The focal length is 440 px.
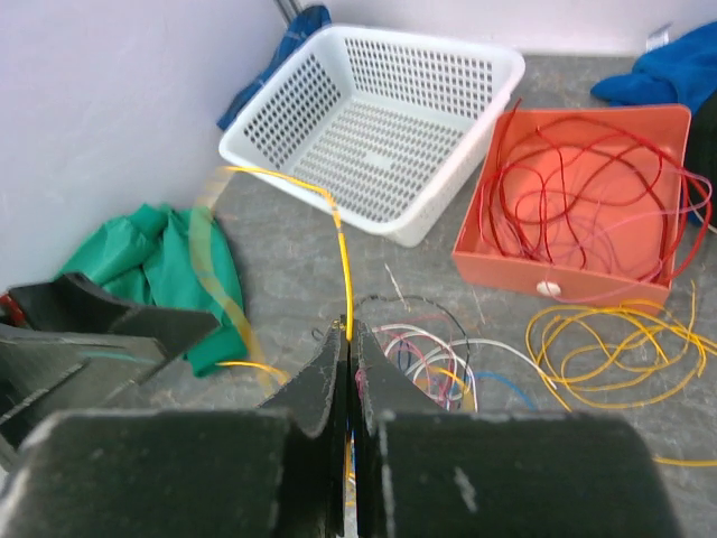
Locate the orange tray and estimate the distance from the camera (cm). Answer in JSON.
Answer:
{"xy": [504, 270], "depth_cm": 42.2}

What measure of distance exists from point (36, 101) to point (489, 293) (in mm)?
616

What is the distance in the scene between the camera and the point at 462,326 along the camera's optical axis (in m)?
0.463

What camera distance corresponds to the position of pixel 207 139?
2.537ft

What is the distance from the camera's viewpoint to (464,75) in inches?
21.13

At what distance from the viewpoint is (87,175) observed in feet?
2.093

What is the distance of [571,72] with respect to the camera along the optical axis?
1.865ft

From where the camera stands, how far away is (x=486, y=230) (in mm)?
501

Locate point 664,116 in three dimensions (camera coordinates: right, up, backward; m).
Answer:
(0.300, 0.150, -0.422)

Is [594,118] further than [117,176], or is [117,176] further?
[117,176]

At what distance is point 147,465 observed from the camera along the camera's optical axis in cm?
3.1

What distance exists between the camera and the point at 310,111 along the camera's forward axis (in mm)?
685

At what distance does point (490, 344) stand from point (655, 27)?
44.5 centimetres

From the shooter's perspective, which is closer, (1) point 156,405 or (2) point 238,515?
(2) point 238,515

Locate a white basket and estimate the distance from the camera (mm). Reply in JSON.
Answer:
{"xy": [501, 94], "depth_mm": 454}

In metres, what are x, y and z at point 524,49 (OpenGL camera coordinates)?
(0.241, 0.315, -0.621)

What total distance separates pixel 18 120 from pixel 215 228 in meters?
0.276

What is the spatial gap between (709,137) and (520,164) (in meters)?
0.178

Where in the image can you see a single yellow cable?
(346, 275)

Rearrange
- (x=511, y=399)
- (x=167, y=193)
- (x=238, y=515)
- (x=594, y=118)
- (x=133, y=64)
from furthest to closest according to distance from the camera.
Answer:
(x=167, y=193) → (x=133, y=64) → (x=594, y=118) → (x=511, y=399) → (x=238, y=515)
